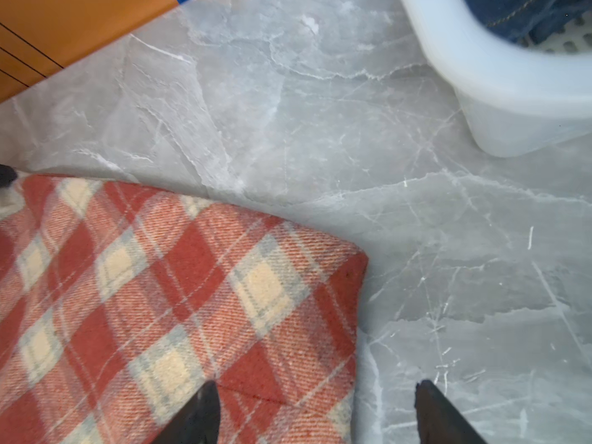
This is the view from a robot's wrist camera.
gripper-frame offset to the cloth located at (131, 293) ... 0.138 m left, 0.047 m down, 0.113 m forward
